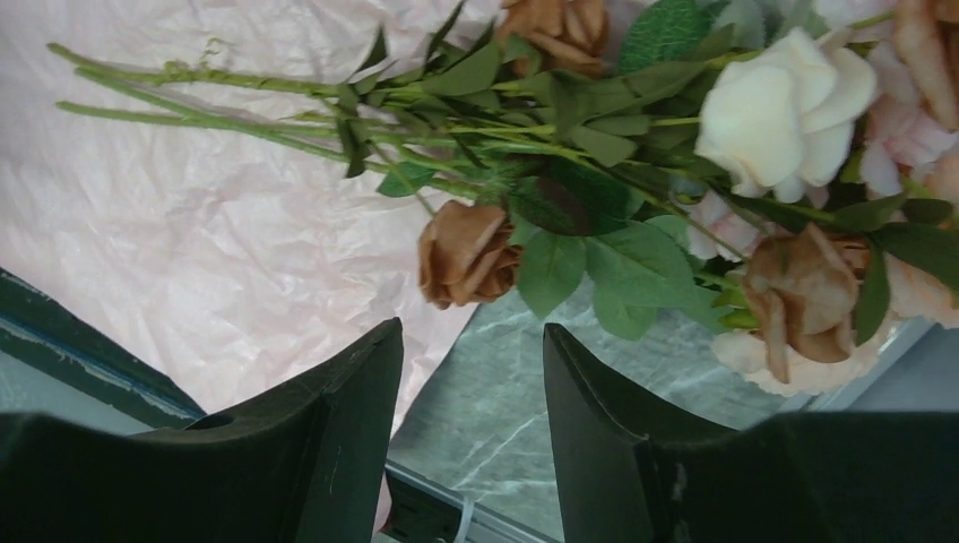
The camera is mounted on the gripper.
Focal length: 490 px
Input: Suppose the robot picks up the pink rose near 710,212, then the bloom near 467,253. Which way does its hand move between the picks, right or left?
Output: left
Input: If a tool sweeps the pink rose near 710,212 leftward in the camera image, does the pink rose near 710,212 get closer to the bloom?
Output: yes
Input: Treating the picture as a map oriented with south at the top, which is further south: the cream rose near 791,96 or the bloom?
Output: the cream rose
